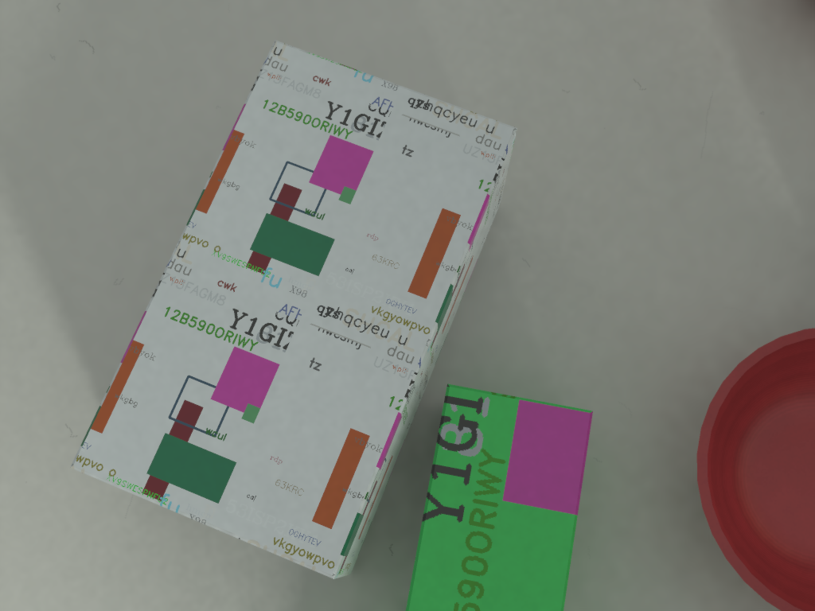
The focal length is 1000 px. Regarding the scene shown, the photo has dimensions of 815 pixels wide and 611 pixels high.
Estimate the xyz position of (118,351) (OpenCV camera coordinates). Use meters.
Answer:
(-0.093, 0.015, 0.323)

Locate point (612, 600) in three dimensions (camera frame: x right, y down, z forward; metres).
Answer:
(0.062, 0.089, 0.302)

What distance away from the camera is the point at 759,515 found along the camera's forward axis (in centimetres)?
30.3

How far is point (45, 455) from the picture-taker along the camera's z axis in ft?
1.033

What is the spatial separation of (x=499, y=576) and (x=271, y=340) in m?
0.088

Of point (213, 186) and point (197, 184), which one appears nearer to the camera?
point (213, 186)

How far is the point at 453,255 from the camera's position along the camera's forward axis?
265 mm

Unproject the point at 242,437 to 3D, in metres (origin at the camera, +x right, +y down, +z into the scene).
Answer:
(-0.042, 0.034, 0.254)

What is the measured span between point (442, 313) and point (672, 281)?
0.331ft

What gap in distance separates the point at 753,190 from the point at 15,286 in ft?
0.810

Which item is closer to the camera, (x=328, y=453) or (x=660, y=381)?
(x=328, y=453)

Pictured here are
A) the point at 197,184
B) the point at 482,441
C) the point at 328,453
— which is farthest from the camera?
the point at 197,184

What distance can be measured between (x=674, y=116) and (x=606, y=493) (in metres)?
0.130

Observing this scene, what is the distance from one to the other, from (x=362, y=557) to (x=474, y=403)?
0.214ft

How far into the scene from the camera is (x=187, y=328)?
26.1 cm

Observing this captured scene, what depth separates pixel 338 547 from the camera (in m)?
0.247

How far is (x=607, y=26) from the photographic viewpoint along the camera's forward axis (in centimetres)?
34.8

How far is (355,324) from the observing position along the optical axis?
26.0cm

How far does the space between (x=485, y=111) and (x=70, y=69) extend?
14.5 centimetres

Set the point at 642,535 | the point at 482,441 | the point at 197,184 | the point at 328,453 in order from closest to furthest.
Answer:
1. the point at 328,453
2. the point at 482,441
3. the point at 642,535
4. the point at 197,184

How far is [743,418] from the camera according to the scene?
305 mm

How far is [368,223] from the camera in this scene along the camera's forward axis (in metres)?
0.267
